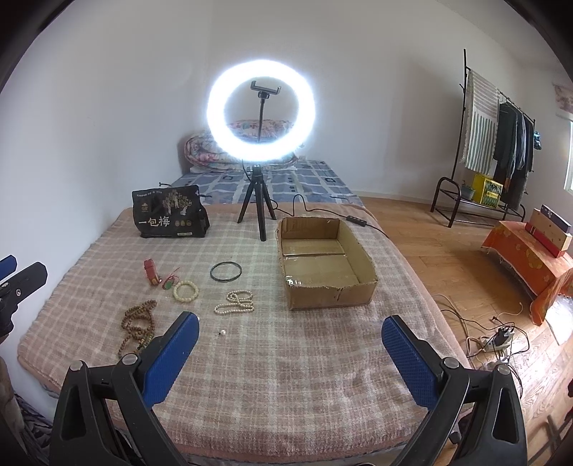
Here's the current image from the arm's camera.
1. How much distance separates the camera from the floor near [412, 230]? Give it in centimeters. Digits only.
143.6
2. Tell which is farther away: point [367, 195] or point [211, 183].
point [367, 195]
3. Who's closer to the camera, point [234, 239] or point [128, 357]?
point [128, 357]
